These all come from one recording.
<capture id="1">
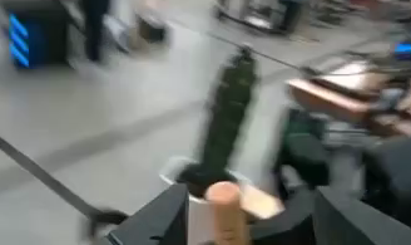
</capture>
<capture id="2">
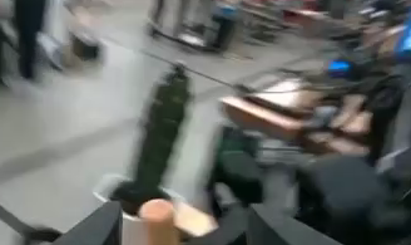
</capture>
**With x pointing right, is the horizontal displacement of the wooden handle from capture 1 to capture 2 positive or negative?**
negative

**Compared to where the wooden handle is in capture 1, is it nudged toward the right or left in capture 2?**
left

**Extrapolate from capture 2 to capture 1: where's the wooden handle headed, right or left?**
right

